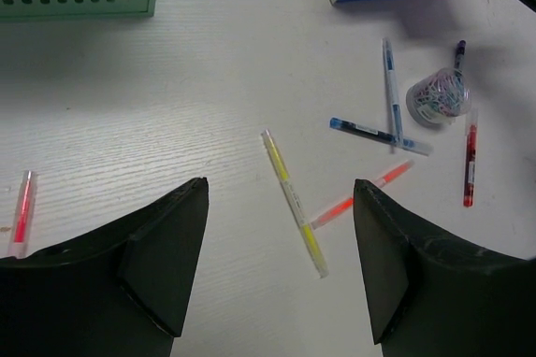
In the image, the sideways direction toward the pink pen at [327, 217] for the gripper is right.
Which way the red pen at [469, 175] moves to reach the pink pen at [327, 217], left or right in the image: left.
In the image, the red pen at [469, 175] is, relative to the yellow pen at [279, 166], on the right.
